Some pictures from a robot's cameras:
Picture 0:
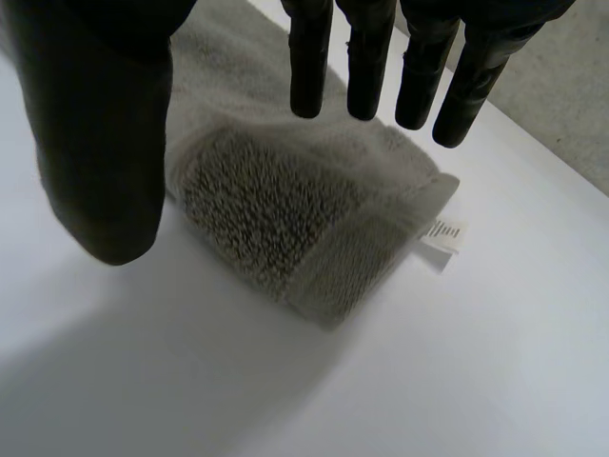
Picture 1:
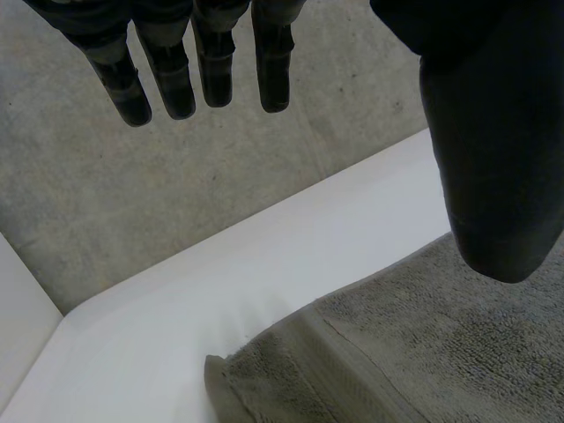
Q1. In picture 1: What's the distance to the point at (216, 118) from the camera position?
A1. Relative to the camera, the point at (216, 118) sits at a depth of 643 mm.

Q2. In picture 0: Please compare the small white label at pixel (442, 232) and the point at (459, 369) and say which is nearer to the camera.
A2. When the small white label at pixel (442, 232) and the point at (459, 369) are compared by distance to the camera, the closer is the point at (459, 369).

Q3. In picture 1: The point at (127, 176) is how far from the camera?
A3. The point at (127, 176) appears at a camera distance of 619 mm.

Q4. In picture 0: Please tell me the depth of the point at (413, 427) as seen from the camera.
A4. From where the picture was taken, the point at (413, 427) is about 269 mm away.

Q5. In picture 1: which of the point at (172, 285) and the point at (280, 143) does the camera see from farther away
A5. Given the point at (172, 285) and the point at (280, 143), the farther one from the lens is the point at (280, 143).

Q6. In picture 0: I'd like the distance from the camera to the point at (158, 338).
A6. From where the picture was taken, the point at (158, 338) is about 246 mm away.

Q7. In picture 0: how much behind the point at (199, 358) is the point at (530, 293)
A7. The camera's distance to the point at (530, 293) is greater than its distance to the point at (199, 358) by 128 mm.

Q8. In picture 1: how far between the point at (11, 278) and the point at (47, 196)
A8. The estimated distance from the point at (47, 196) to the point at (11, 278) is 144 mm.

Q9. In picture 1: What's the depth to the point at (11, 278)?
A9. Seen from the camera, the point at (11, 278) lies at a depth of 532 mm.

